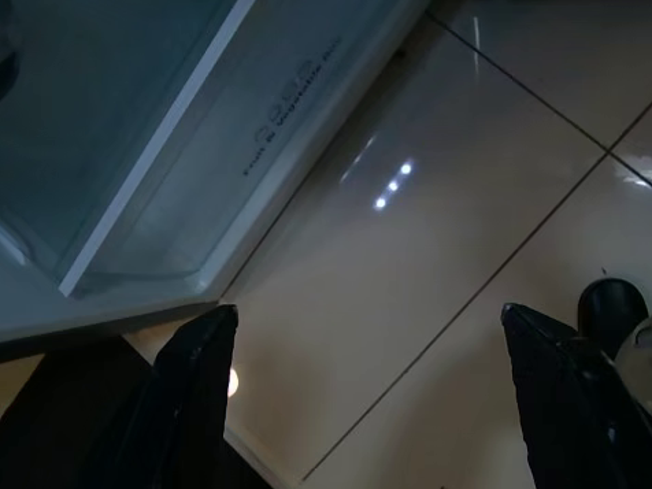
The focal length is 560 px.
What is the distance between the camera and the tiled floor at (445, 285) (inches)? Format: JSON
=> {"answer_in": 23.9}
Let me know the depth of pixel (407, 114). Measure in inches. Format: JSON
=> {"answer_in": 23.9}
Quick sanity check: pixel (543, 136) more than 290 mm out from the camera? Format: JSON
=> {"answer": true}
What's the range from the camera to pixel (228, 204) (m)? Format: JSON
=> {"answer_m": 0.550}
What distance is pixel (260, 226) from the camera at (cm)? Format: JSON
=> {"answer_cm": 60.3}
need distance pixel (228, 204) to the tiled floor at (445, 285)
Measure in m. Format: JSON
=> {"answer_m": 0.246}
